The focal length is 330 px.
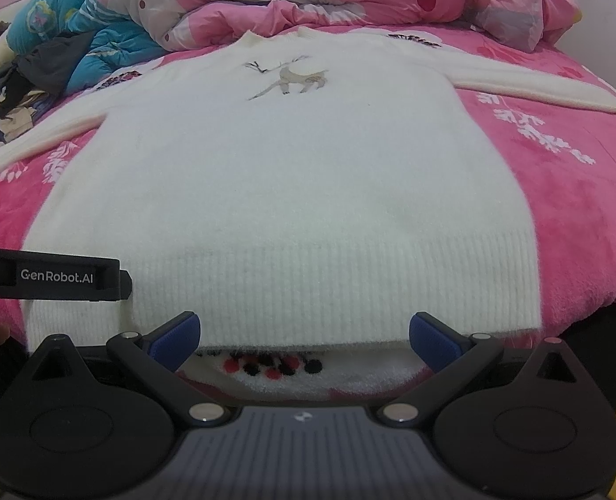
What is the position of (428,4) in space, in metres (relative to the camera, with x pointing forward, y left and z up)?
(0.522, -0.258, 0.521)

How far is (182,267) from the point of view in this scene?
178mm

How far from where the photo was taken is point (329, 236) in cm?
17.9

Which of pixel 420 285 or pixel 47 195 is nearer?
pixel 420 285

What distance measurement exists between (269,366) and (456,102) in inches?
10.72

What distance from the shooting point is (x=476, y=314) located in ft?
0.491

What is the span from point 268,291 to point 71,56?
2.587ft

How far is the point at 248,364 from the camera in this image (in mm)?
156

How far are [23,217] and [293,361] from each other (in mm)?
326

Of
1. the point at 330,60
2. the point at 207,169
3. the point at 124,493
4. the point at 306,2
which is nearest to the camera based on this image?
the point at 124,493

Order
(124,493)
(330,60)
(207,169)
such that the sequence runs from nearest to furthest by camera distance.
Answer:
(124,493), (207,169), (330,60)

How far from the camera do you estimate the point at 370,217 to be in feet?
0.609

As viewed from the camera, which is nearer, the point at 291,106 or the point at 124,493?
the point at 124,493

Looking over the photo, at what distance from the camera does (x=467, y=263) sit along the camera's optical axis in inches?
6.31

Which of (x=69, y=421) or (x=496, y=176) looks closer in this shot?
(x=69, y=421)

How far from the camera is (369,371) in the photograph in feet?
0.487

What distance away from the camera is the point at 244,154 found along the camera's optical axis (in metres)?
0.251

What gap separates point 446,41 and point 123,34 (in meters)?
0.693

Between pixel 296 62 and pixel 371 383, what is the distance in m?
0.416

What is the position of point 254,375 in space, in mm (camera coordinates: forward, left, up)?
(153, 26, -62)

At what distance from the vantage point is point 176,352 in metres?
0.103

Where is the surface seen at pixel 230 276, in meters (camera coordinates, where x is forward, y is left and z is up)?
(0.172, 0.041, -0.014)

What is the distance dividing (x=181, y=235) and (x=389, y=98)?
0.740 ft
